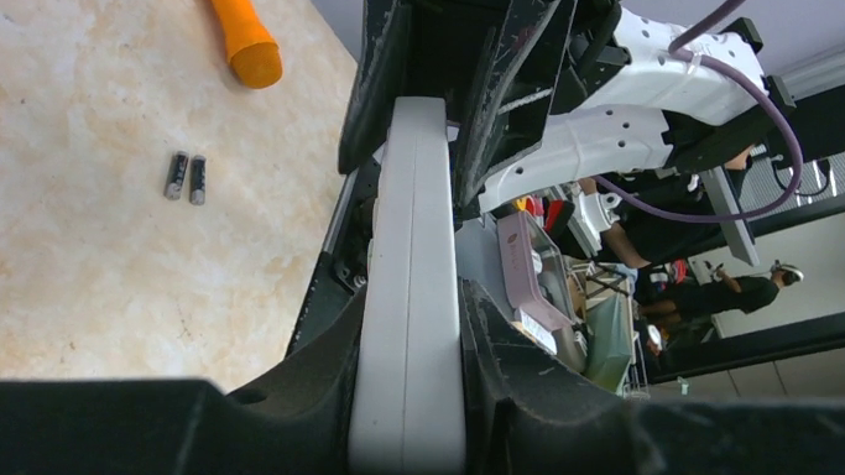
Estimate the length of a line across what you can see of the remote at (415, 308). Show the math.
True size ~ 1.9 cm
Edge pixels: (364, 308), (458, 308)
Size in pixels = 458 - 364 = 94 px
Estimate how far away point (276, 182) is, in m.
0.52
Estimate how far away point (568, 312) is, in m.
1.04
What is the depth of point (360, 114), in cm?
17.9
